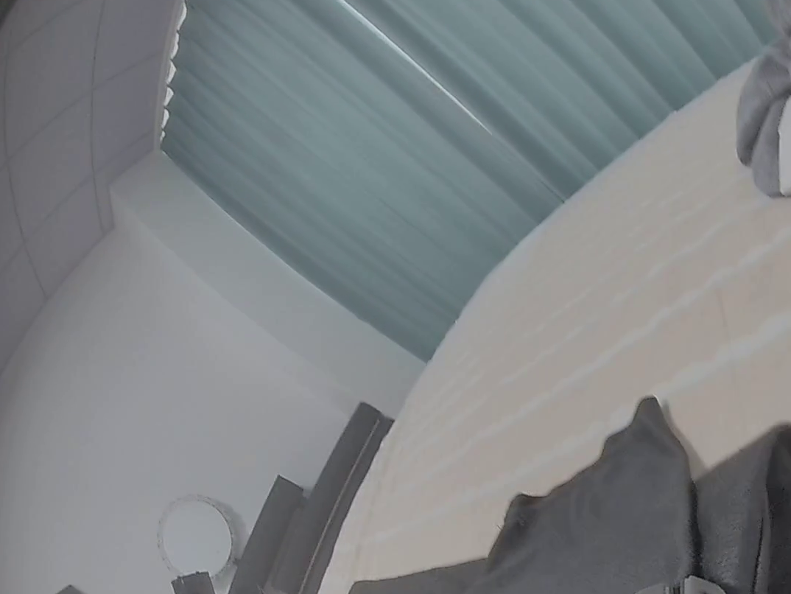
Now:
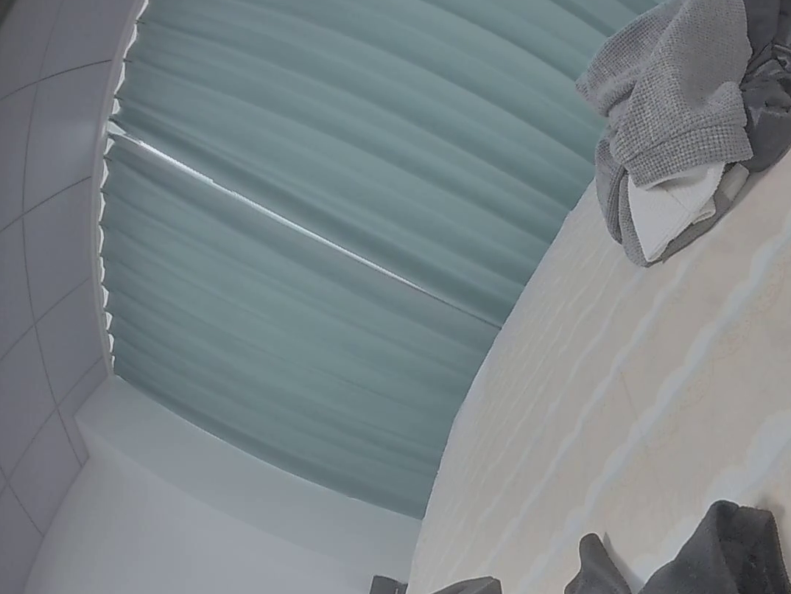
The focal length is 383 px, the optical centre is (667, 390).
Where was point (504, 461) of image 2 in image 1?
[545, 333]
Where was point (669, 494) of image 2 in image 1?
[753, 426]
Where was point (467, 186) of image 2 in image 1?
[577, 51]
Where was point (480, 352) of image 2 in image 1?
[533, 220]
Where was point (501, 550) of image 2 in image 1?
[520, 421]
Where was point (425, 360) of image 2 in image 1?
[476, 209]
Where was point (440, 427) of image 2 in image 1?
[469, 280]
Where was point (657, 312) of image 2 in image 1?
[777, 246]
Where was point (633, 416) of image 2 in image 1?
[725, 338]
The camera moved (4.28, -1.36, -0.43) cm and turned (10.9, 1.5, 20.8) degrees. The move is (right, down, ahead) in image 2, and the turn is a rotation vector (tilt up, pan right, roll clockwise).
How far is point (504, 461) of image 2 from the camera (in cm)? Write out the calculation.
In image 1: (545, 333)
Lens distortion: too large to triangulate
Depth: about 44.8 cm
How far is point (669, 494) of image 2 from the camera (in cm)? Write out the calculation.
In image 1: (753, 426)
Lens distortion: small
With the camera's turn undone = (753, 426) rotated by (-10.9, -1.5, -20.8) degrees = (766, 467)
Disparity in x = 766 - 669 = 97 px
Pixels from centre = 766 - 667 = 99 px
Depth = (focal length * move right - pixels from centre * move ahead) / disparity = (383 * 4.28 - 99 * (-0.43)) / 97 = (1639.24 - (-42.57)) / 97 = 1681.81 / 97 = 17.3 cm
